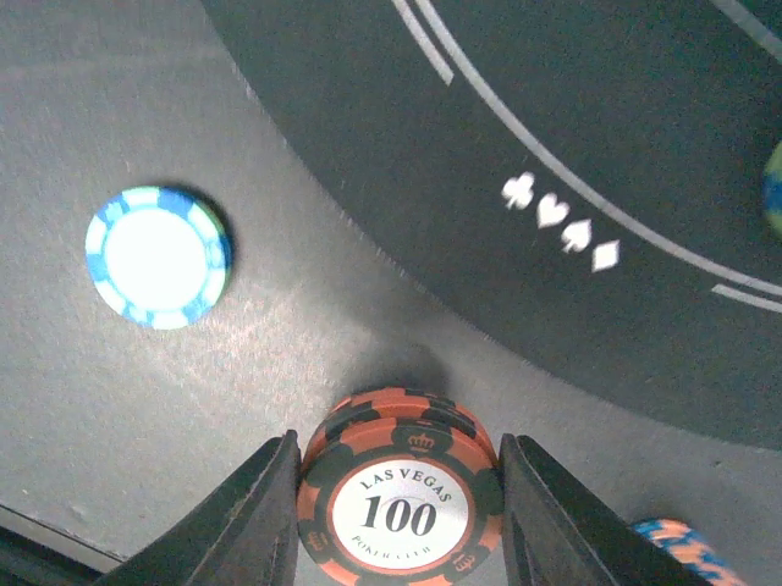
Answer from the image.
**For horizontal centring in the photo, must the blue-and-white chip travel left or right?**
Right

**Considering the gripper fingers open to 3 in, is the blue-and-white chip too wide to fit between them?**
No

